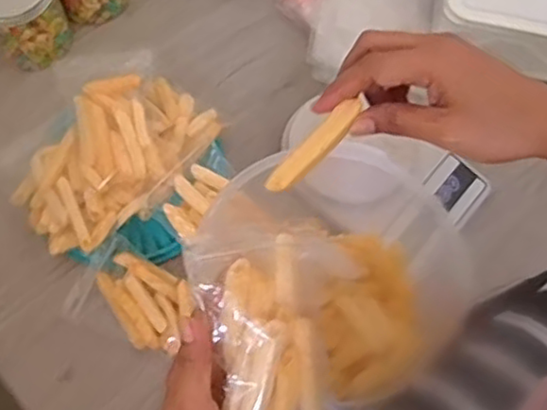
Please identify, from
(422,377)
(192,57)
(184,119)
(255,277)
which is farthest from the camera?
(192,57)

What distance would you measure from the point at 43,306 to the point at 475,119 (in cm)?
47.5

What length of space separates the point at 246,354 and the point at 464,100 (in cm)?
19.9

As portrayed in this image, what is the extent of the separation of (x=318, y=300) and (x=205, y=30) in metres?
0.375

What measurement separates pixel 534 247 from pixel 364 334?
0.791 ft

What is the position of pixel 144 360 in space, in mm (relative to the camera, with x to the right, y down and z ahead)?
(-127, 153, 660)

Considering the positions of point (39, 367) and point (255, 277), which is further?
point (39, 367)

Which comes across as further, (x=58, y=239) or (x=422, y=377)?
(x=58, y=239)

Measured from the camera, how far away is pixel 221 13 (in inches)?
32.23

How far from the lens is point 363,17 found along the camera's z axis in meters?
0.775

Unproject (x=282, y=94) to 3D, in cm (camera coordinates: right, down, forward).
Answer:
(1.1, -12.5, 76.2)

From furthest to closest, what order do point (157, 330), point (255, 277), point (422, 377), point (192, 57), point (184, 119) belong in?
point (192, 57) > point (184, 119) > point (157, 330) > point (422, 377) > point (255, 277)

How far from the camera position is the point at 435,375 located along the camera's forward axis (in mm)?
590

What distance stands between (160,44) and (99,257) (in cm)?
28.3

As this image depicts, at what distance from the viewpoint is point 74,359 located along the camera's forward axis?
66.2 centimetres

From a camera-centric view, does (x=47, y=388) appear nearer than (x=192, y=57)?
Yes

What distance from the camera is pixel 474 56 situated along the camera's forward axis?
0.385 meters

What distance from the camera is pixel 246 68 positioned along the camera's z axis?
79.5cm

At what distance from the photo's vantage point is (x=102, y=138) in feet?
2.148

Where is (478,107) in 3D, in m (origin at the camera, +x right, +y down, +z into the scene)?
(0.115, -0.055, 0.377)

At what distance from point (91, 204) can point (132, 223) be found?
2.06 inches

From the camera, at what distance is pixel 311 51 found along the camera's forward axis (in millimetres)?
763

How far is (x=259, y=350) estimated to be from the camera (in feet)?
1.361
